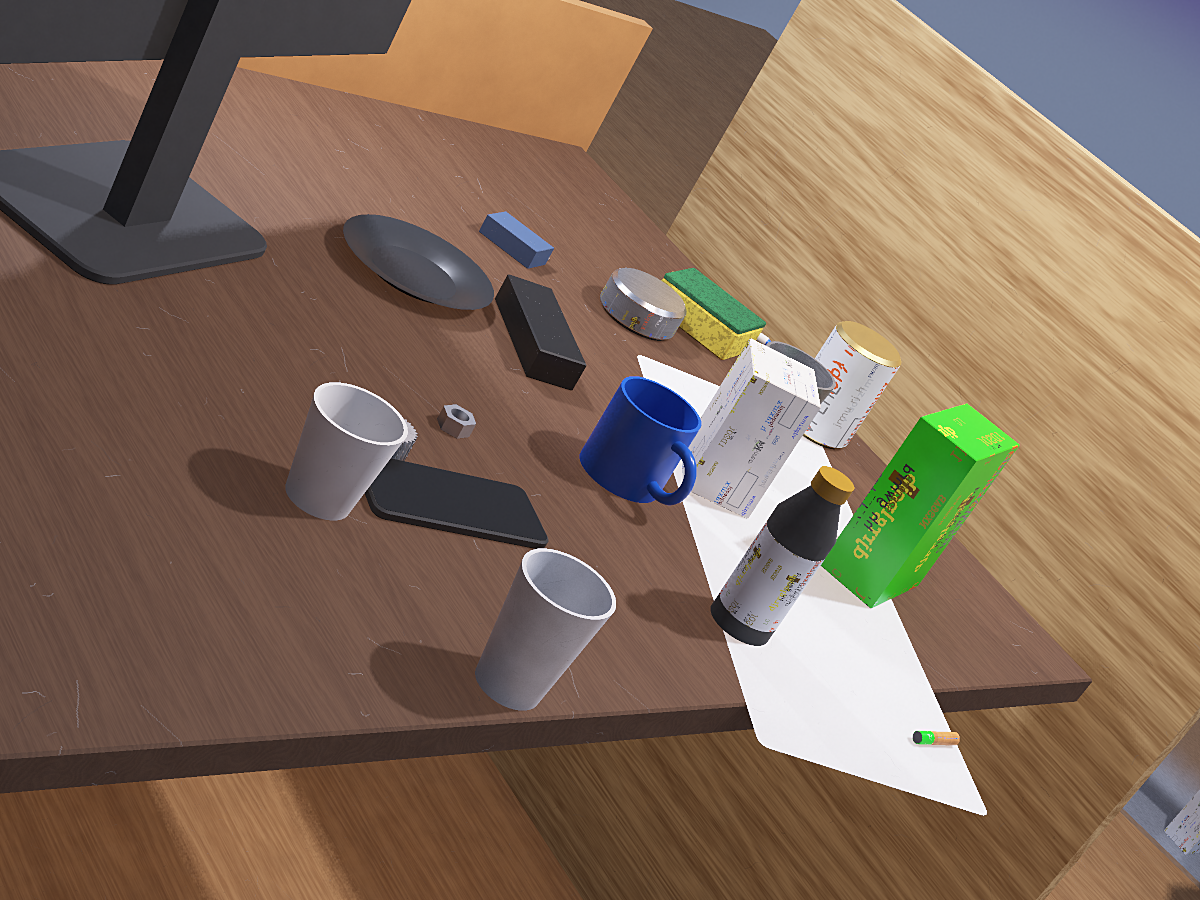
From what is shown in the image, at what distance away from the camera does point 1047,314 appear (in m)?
1.94

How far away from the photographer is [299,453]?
3.951ft

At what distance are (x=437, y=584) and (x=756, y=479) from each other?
0.39m

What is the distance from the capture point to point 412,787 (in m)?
2.44

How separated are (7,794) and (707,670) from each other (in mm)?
1126

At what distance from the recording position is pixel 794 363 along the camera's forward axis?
5.045 ft

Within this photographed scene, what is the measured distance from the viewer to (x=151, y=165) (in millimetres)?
1377

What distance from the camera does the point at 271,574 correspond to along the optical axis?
1136 millimetres

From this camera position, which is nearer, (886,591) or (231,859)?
(886,591)

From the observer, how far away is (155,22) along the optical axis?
1.31m

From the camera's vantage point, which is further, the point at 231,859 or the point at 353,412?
the point at 231,859

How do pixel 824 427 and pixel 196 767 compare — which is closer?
pixel 196 767

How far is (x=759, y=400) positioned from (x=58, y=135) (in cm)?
63.4

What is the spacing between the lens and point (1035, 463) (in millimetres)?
1941

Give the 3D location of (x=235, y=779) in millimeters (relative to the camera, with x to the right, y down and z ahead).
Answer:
(-471, 426, 2285)

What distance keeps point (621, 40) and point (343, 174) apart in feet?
1.62

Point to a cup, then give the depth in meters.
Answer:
[542, 627], 1.104 meters

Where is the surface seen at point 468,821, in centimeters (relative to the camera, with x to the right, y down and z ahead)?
(-18.1, 51.3, 244.0)

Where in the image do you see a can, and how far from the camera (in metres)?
[855,379], 1.712 metres
